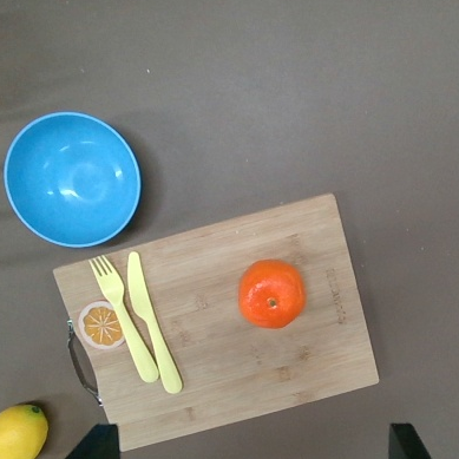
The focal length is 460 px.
Q: Relative to the gripper, is the cutting board at 246,371 on the left? Write 1 for yes and 0 for no.
A: 1
Q: In the wrist-mounted camera's frame, is an up or a down shift needed to point at the orange at 271,286?
A: Up
